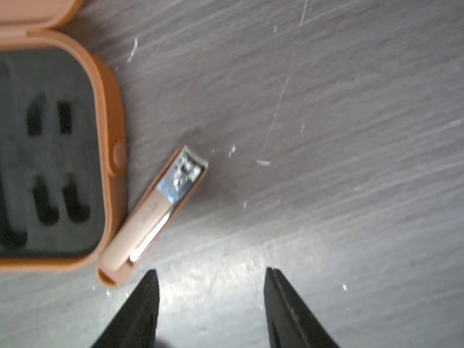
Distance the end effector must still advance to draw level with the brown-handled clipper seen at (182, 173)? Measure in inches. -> roughly 1.5 in
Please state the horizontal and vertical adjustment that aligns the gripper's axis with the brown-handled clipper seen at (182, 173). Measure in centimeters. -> left 2.1 cm and up 2.4 cm
